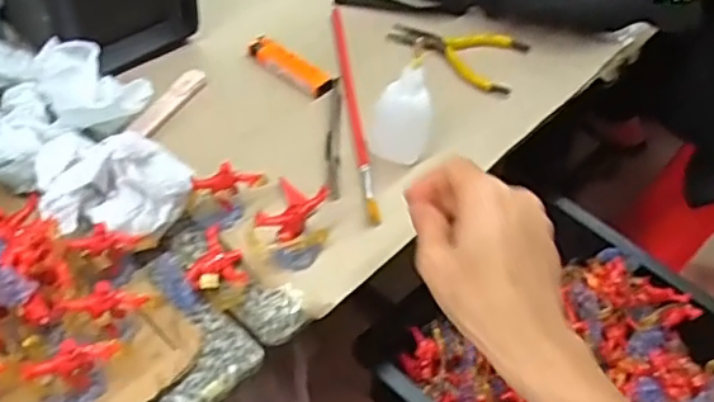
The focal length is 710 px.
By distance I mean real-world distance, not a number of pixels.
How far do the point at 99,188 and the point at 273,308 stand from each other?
136 millimetres

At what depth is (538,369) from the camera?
338 millimetres

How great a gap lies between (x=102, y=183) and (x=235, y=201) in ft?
0.31

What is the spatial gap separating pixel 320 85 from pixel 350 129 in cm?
5.1

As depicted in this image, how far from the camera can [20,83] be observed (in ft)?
1.77

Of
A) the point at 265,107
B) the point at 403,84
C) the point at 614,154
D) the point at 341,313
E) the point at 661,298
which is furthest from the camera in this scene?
the point at 614,154

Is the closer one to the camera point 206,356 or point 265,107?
point 206,356

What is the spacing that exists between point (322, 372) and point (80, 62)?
791 mm

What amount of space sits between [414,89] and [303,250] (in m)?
0.14

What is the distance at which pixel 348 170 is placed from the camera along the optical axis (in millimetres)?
543

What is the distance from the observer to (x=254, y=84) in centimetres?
62.9

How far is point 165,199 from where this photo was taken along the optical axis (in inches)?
18.00

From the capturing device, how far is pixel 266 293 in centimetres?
46.5

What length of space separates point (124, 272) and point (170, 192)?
0.196ft

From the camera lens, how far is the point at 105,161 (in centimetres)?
43.7

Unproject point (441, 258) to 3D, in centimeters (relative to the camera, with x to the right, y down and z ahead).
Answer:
(4.4, 3.0, 37.2)

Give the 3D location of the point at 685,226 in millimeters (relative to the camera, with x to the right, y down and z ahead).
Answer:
(565, 44, 1252)

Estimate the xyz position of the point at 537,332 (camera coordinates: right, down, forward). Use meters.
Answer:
(0.086, 0.063, 0.344)

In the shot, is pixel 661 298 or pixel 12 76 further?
pixel 661 298

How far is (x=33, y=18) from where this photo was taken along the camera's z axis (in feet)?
1.76

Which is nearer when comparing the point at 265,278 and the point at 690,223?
the point at 265,278

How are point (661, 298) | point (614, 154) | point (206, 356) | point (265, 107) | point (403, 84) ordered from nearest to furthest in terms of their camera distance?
point (206, 356), point (403, 84), point (265, 107), point (661, 298), point (614, 154)

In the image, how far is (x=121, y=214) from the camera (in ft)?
1.47
